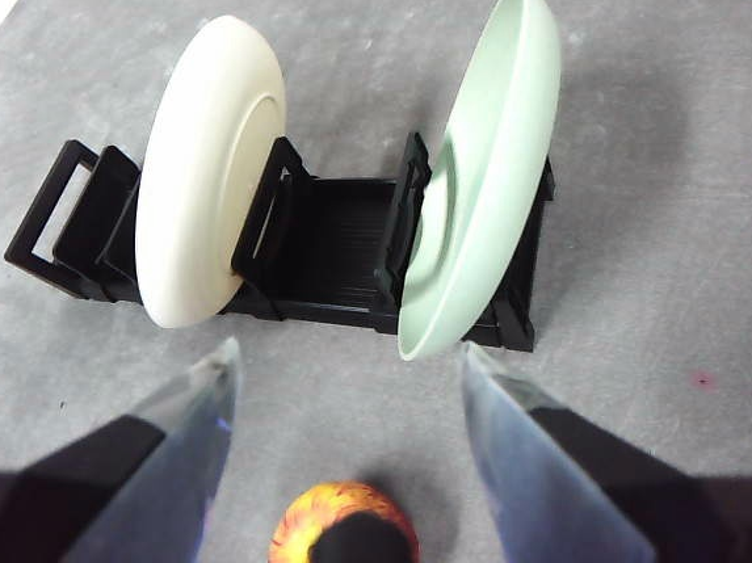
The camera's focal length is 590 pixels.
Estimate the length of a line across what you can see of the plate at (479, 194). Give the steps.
Physical size ≈ 15.9 cm
Opposite edges: (427, 355), (543, 0)
Apparent size = √((543 − 427)² + (355 − 0)²) = 373 px
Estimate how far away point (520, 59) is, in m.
0.223
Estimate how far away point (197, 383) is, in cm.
10.6
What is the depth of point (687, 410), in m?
0.305
